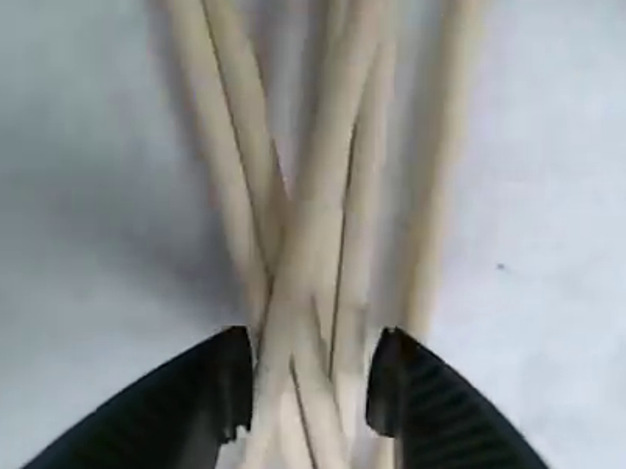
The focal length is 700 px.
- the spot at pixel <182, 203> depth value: 125 mm
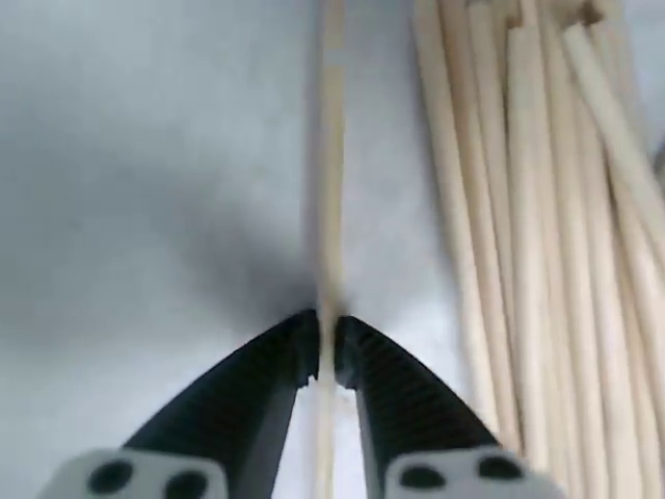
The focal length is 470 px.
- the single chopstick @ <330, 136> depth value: 124 mm
